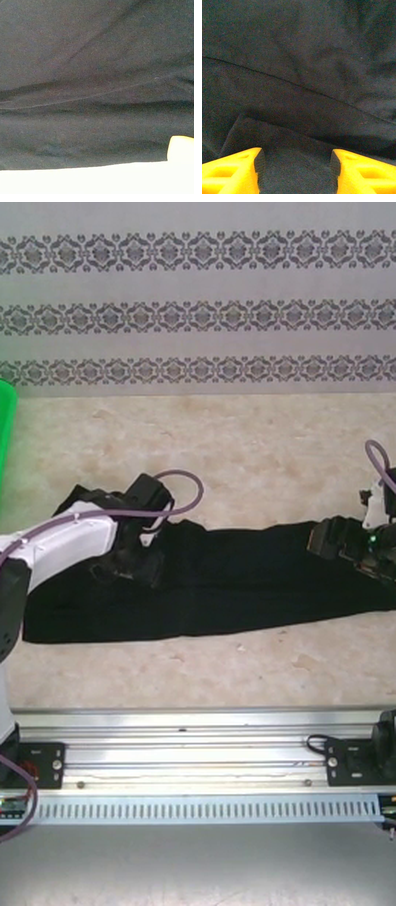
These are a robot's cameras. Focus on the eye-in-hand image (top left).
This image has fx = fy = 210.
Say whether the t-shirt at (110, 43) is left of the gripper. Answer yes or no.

No

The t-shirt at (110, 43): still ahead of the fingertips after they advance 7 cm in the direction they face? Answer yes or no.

Yes

